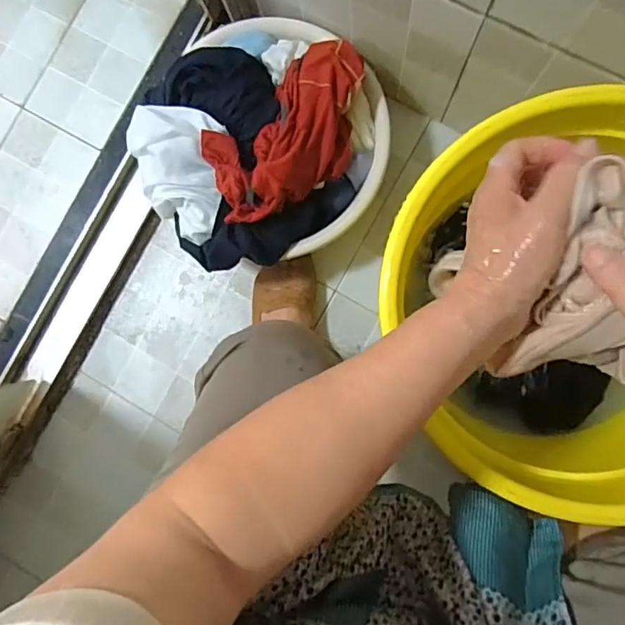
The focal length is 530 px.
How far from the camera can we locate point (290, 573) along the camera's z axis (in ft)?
1.25

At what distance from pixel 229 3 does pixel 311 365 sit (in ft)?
1.90

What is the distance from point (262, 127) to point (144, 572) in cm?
51.4

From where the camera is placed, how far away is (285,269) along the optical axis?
75.7 cm

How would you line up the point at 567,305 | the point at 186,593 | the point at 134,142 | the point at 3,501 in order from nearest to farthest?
the point at 186,593 < the point at 567,305 < the point at 134,142 < the point at 3,501

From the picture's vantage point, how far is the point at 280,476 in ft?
0.94

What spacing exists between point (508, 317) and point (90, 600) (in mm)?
251

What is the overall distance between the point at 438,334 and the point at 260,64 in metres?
0.51

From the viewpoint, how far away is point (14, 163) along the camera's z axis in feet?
2.66

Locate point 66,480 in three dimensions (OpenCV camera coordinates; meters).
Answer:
(-0.364, 0.246, 0.802)

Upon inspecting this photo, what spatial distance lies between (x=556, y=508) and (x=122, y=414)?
0.61m

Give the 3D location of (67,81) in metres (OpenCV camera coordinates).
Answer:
(-0.384, -0.362, 0.802)

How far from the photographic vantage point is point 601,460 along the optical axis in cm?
56.5

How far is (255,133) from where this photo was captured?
649mm

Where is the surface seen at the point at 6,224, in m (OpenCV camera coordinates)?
(-0.475, -0.138, 0.811)

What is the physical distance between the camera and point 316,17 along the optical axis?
670 mm

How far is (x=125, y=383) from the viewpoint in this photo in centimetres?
81.6

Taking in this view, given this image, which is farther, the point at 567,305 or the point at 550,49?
the point at 550,49

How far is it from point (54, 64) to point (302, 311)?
0.56m

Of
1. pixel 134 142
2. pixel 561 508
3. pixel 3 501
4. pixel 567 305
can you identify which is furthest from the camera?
pixel 3 501

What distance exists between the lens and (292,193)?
0.63m

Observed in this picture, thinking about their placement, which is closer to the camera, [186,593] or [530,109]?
[186,593]

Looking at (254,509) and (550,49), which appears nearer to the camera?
(254,509)
